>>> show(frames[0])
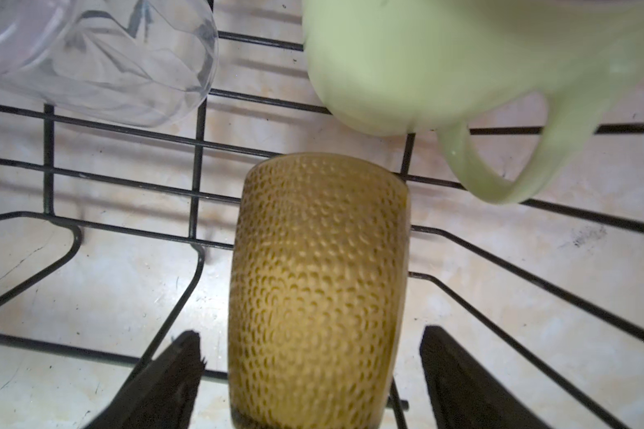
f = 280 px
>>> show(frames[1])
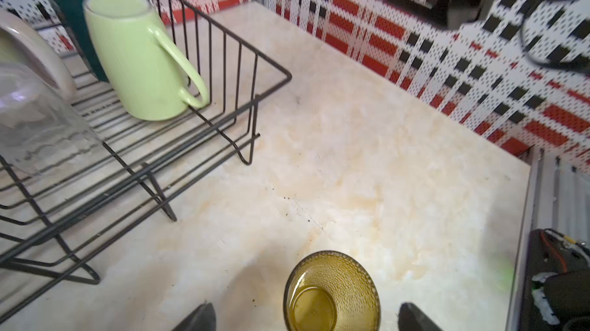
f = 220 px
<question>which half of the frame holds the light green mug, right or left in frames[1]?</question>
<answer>left</answer>
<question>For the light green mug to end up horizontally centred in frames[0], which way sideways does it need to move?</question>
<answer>left</answer>
